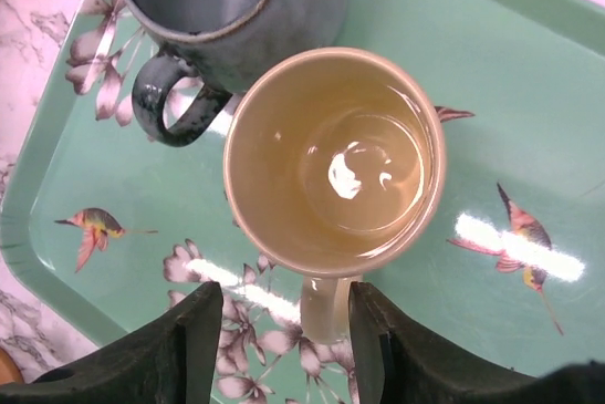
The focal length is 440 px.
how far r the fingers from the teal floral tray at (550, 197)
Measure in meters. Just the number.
0.155
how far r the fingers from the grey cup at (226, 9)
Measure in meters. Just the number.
0.180
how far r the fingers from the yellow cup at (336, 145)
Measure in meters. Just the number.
0.098
